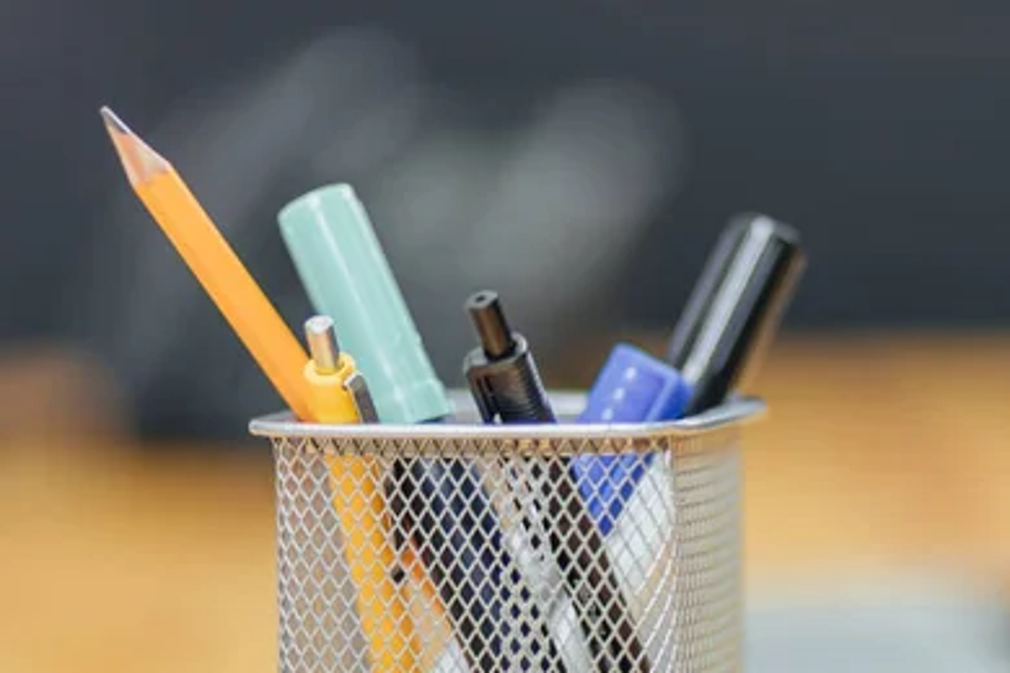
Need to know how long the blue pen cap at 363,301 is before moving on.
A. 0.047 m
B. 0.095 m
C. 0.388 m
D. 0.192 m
A

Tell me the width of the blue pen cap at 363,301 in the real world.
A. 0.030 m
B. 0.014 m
B

